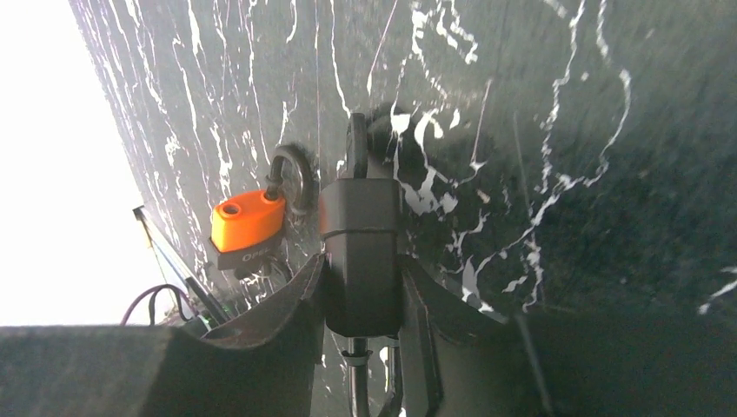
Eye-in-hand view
**Question:** Point to a padlock, then give the depth in centimetres.
**Answer:** (x=361, y=235), 13 centimeters

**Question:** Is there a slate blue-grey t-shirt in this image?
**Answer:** no

